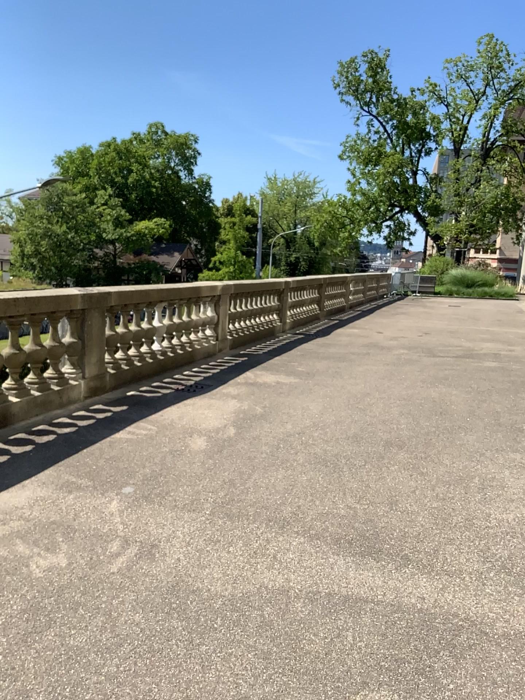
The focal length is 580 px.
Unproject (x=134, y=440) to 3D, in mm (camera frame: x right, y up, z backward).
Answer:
(-1007, -773, -4613)

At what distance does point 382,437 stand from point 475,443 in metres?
0.73

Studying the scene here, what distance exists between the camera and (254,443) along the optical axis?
4.66 metres

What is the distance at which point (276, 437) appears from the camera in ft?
15.8

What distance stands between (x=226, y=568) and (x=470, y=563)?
1213mm

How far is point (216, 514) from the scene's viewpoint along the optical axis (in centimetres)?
336

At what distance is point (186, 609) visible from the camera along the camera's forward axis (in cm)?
245

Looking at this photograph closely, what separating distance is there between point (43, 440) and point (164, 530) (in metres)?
2.02

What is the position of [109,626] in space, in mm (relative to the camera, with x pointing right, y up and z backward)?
(-606, -1131, -2326)

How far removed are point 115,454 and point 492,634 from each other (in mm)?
2789

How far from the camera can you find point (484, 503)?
11.8 ft

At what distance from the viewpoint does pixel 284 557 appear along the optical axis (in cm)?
292

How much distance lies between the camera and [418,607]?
254 cm

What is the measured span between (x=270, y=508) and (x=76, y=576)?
1218 millimetres

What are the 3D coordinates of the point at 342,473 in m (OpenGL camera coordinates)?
(0.56, -0.91, -4.07)

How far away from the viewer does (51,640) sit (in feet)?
7.29

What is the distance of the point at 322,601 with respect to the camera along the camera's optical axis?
101 inches

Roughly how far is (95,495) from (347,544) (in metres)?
1.54
